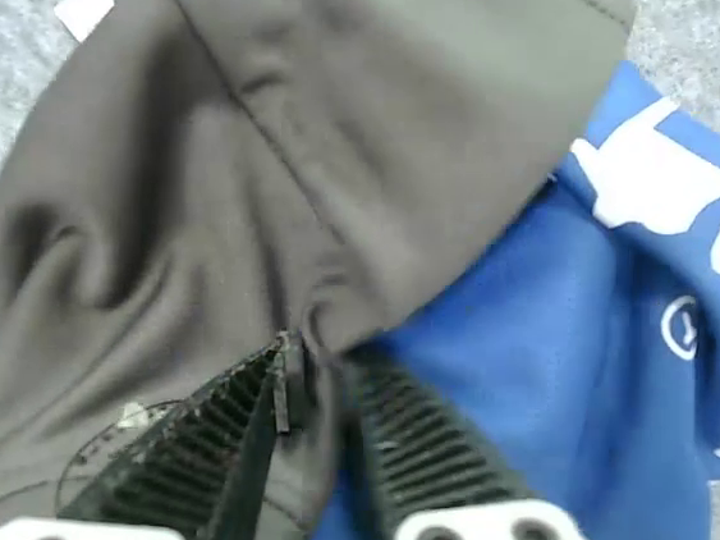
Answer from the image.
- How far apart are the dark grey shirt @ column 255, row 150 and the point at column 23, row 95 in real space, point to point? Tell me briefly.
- Close to 68 millimeters.
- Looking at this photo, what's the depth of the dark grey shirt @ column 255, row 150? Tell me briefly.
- Around 141 millimeters.
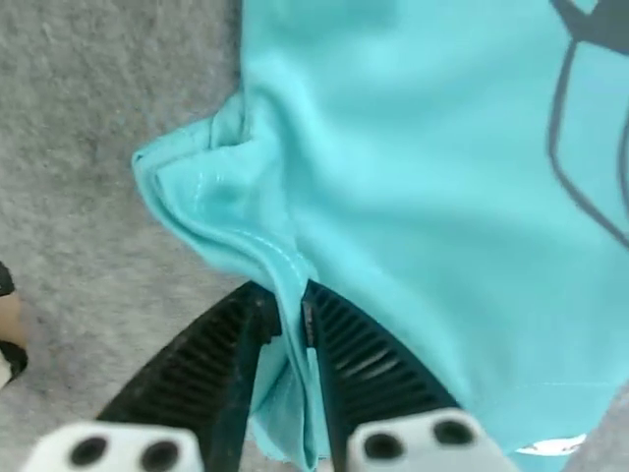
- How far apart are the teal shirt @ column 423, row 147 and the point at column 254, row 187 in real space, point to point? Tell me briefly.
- Close to 54 millimeters.
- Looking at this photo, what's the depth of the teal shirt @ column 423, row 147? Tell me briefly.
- Around 138 millimeters.
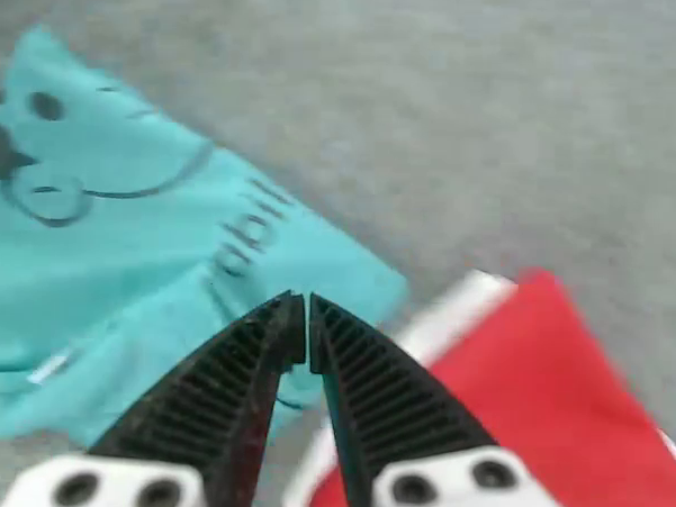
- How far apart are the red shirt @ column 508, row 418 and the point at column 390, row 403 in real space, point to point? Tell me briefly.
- Close to 156 millimeters.
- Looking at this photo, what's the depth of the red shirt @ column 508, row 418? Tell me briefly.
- Around 229 millimeters.
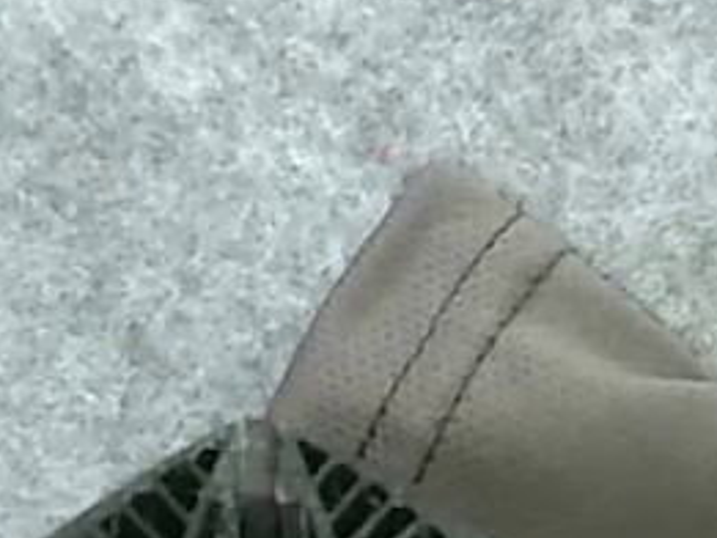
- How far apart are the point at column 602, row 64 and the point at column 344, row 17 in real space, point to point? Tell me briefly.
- Close to 31 millimeters.
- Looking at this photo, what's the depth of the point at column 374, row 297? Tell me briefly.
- Around 138 millimeters.
